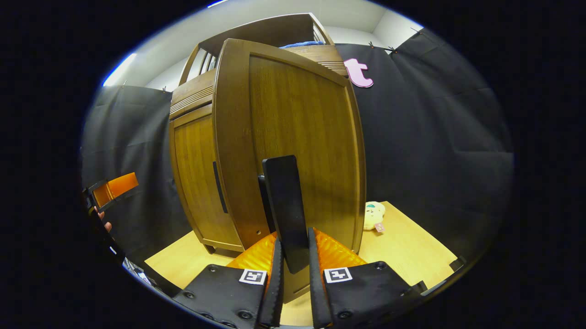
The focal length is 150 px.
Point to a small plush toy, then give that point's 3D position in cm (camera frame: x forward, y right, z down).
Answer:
[373,214], at (54.8, 35.1, 23.4)

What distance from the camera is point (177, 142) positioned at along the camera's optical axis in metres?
0.378

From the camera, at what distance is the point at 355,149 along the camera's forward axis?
283 millimetres

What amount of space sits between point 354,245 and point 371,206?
0.355m

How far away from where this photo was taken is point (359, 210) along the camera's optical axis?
307mm

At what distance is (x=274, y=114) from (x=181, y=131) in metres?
0.409

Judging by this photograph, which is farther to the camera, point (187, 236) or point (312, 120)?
point (187, 236)

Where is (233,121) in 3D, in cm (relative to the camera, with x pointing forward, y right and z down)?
(12.5, -5.8, -5.1)

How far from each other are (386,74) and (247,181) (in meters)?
1.240

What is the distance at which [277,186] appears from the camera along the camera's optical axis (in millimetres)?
108

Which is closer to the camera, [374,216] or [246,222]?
[246,222]

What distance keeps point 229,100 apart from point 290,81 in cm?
9.7

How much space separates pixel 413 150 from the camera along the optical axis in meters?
0.750

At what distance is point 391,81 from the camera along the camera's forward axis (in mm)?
715

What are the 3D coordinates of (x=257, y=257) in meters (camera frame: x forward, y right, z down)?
(0.086, -0.026, 0.075)

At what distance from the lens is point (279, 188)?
0.109 metres

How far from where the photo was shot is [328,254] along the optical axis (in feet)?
0.296

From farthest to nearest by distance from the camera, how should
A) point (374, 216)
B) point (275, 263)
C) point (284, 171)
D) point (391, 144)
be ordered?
point (391, 144)
point (374, 216)
point (284, 171)
point (275, 263)
